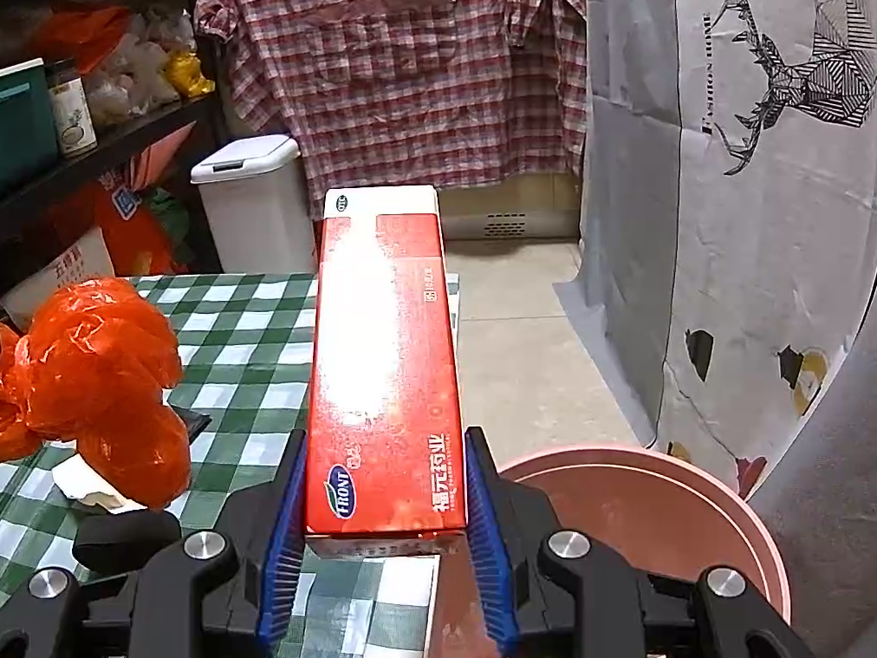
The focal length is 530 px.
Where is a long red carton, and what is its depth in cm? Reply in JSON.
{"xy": [386, 355], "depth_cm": 12.3}
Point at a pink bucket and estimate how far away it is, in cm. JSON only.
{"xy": [716, 512], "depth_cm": 31.0}
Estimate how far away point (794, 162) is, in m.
0.310
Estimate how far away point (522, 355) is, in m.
0.934
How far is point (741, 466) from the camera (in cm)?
42.9
